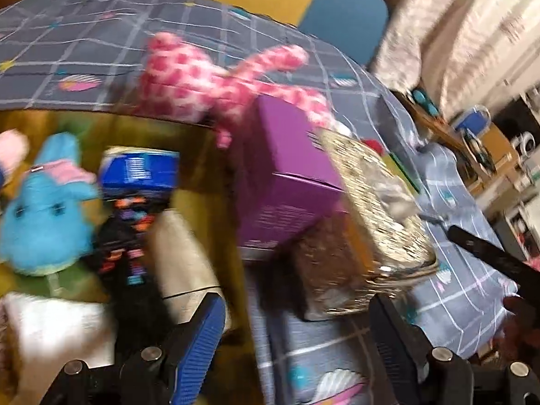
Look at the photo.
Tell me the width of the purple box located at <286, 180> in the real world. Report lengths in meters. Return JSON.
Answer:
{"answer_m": 0.078}
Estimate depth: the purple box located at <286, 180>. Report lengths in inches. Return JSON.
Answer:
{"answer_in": 7.1}
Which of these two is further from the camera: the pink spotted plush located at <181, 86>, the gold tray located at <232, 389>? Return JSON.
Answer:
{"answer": "pink spotted plush"}
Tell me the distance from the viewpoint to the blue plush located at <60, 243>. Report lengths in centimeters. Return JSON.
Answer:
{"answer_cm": 14.1}
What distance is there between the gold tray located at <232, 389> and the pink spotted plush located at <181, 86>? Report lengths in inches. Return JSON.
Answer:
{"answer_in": 11.1}
